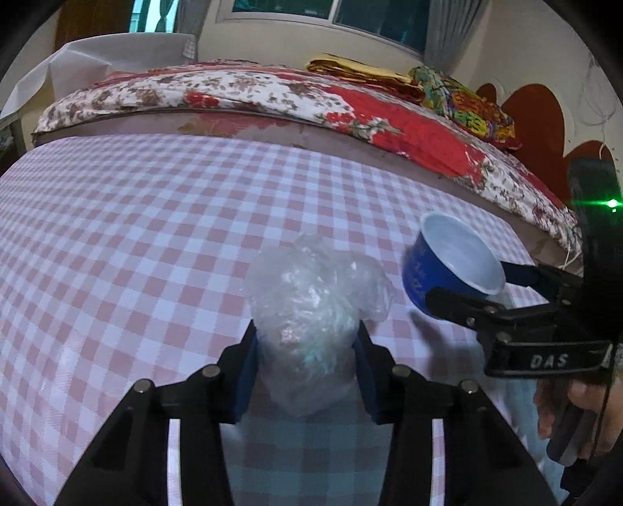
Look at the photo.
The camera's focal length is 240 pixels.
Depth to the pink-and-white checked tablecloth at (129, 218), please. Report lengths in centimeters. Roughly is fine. 17 centimeters
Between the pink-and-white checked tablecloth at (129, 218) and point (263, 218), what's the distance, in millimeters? 129 millimeters
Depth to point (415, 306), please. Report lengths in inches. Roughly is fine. 7 inches
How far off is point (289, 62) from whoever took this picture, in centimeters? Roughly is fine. 129 centimeters
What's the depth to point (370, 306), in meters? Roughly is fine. 0.12 meters
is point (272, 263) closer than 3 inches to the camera no
